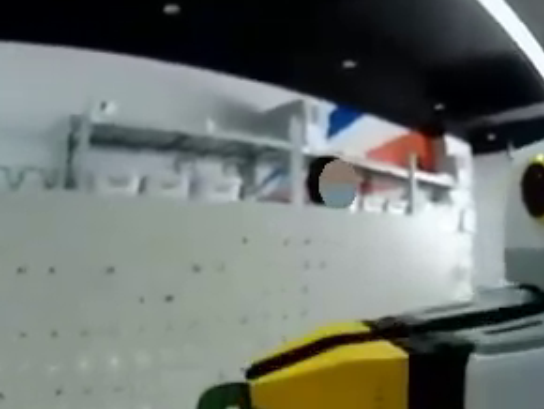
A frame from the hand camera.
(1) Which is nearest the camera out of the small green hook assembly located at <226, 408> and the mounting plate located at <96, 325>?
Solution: small green hook assembly
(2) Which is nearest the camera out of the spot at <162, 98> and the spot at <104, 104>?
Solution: spot at <104, 104>
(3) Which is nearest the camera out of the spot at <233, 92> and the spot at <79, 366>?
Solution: spot at <79, 366>
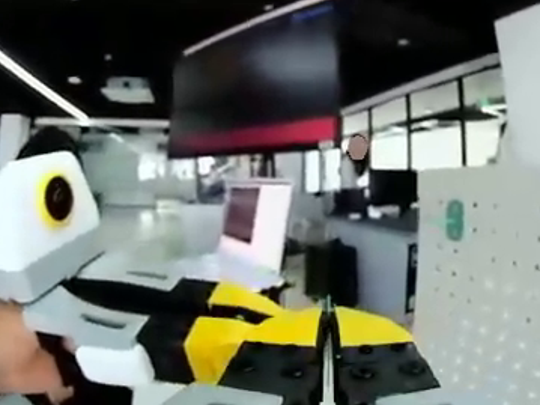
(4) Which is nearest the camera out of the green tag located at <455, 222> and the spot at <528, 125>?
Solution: green tag located at <455, 222>
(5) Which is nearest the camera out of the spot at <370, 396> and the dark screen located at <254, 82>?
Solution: spot at <370, 396>
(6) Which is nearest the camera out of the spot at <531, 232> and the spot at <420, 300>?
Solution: spot at <531, 232>
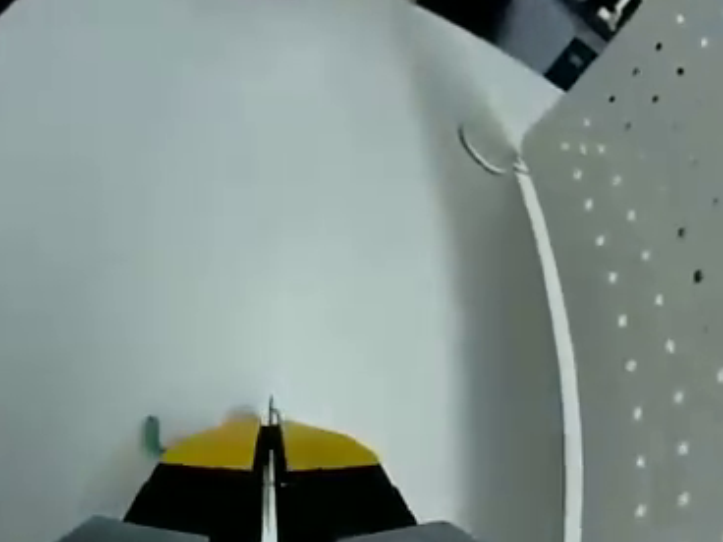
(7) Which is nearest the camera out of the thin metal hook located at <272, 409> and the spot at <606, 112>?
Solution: thin metal hook located at <272, 409>
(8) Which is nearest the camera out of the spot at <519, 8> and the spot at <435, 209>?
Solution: spot at <435, 209>
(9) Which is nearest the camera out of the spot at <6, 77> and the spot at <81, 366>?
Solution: spot at <81, 366>
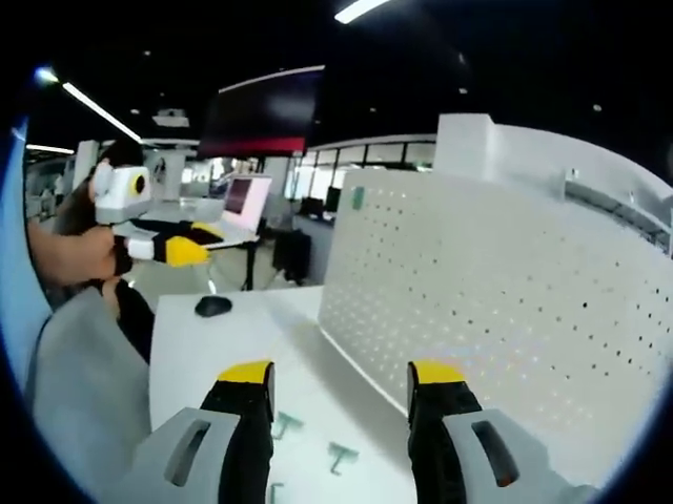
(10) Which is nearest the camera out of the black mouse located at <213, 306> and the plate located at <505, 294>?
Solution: plate
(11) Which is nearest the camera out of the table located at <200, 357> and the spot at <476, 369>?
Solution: spot at <476, 369>
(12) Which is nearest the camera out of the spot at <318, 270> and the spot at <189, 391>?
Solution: spot at <189, 391>
